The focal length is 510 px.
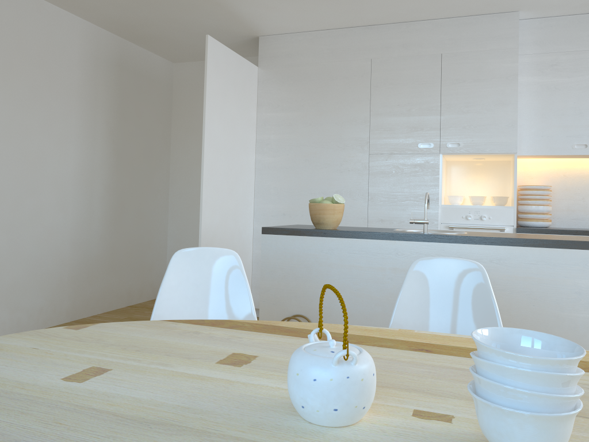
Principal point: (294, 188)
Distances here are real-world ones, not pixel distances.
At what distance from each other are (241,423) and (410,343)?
0.64 m

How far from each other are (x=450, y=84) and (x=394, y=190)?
3.27 feet

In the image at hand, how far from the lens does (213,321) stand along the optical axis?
4.90 feet

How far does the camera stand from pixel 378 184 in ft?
14.6

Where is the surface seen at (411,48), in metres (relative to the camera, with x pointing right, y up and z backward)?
(1.01, 1.22, -4.41)

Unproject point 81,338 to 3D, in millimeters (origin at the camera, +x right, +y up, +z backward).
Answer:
(-532, -373, -1272)

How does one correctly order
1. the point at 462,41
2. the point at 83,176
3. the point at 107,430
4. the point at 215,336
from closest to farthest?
the point at 107,430
the point at 215,336
the point at 462,41
the point at 83,176

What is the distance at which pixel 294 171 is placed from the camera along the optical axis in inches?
186

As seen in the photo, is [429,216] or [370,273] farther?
[429,216]

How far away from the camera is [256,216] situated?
4.84 m

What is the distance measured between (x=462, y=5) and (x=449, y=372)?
11.9 feet

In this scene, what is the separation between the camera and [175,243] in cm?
584

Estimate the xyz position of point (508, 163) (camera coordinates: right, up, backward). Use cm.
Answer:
(195, 23, -464)

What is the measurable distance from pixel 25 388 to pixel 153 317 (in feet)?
3.14

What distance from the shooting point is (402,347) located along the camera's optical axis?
126 centimetres

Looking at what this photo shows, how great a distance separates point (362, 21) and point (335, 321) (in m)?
2.80

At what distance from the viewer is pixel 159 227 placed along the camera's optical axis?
572cm

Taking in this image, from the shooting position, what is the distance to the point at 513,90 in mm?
4112

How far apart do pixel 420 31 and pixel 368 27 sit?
460mm

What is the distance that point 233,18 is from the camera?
447 cm

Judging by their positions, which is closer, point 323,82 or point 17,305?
point 17,305

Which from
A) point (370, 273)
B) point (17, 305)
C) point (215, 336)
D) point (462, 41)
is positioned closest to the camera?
point (215, 336)
